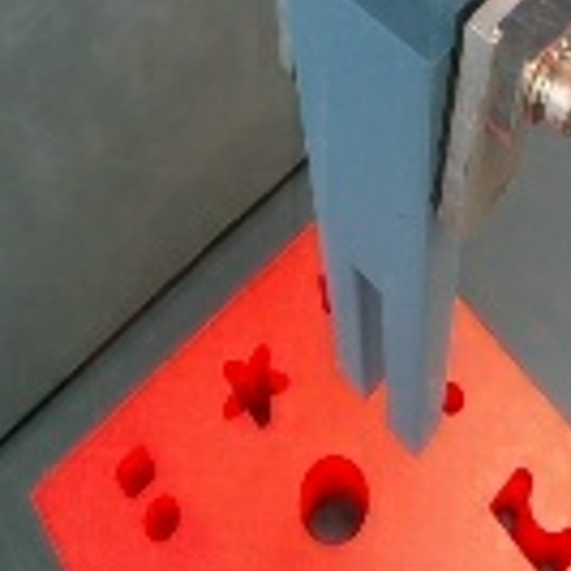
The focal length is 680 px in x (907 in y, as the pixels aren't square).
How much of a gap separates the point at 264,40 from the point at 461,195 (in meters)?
0.362

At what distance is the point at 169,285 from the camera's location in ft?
1.527

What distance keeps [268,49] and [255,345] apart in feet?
0.565

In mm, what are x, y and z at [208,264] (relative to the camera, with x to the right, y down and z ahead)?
(-52, -12, 470)

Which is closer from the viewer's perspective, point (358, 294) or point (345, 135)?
point (345, 135)

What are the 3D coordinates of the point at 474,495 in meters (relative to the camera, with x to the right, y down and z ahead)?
(0.096, 0.080, 0.336)

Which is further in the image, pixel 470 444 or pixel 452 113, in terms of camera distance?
pixel 470 444

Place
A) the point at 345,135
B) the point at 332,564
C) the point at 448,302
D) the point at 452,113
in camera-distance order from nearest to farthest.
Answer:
the point at 452,113 → the point at 345,135 → the point at 448,302 → the point at 332,564

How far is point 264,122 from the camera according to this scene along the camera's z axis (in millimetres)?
475

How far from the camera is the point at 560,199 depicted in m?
0.461

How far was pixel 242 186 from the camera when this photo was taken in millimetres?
474

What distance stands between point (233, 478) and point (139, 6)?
231mm

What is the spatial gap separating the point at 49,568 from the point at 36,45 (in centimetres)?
22.9

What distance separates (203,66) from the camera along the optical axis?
452 millimetres

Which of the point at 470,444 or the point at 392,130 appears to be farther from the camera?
the point at 470,444

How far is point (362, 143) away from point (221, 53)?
0.332 m

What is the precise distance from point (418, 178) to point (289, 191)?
1.167 feet

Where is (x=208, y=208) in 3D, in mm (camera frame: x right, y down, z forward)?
(-52, -40, 465)

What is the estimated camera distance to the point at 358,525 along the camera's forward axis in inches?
14.77

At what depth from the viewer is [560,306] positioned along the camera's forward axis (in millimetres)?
428

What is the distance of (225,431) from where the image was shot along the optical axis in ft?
1.199

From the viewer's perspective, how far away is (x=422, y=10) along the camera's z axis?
11.7cm

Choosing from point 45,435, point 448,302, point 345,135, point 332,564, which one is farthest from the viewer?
point 45,435
